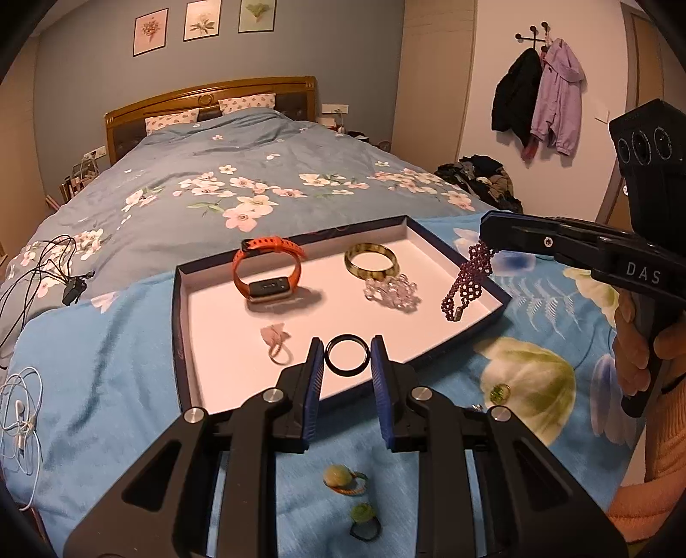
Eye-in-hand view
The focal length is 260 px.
**Say the depth of the surface at (438, 318).
A: 14cm
B: 25cm**
B

**Taking the surface at (453, 178) as the closer one, how much farther is the surface at (381, 140)?
A: 48cm
B: 15cm
C: 88cm
D: 27cm**
C

**Estimate the camera's range to the surface at (173, 408).
A: 7cm
B: 15cm
C: 2cm
D: 4cm**
B

**Which sits in front relative to the camera, the surface at (245, 255) or the surface at (212, 177)?
A: the surface at (212, 177)
B: the surface at (245, 255)**
B

**What depth does the camera see the surface at (193, 198) at?
A: 91cm
B: 29cm
C: 162cm
D: 51cm**
D

